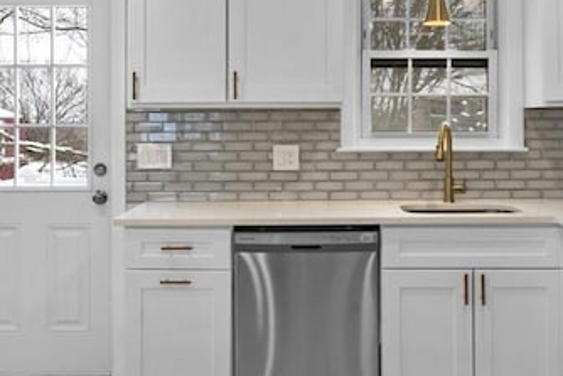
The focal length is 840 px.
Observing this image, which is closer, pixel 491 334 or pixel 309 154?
pixel 491 334

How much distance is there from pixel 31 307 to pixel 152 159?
3.15 feet

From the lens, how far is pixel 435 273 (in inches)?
137

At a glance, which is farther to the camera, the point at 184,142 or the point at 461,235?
the point at 184,142

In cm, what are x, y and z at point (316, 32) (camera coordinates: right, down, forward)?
(16, -71, 379)

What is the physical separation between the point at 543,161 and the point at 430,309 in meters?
1.10

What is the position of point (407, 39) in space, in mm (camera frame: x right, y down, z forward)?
(639, -755, 4209)

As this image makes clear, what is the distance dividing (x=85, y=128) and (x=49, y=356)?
115cm

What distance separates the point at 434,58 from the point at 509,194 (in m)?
0.79

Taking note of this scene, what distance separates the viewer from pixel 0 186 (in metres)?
4.33

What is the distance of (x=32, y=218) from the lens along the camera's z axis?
170 inches

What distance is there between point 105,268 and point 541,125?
2.28 metres

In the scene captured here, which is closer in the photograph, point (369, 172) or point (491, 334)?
point (491, 334)

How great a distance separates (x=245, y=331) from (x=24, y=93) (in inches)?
68.4

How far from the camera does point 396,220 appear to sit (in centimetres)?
347

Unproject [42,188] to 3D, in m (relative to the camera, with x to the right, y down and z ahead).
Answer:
(-1.18, 0.00, 4.30)

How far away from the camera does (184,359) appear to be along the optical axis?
3575 millimetres

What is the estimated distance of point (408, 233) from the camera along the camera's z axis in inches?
137

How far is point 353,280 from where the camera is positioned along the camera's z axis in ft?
11.5

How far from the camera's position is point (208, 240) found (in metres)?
3.54

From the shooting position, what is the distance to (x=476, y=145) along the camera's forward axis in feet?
13.6
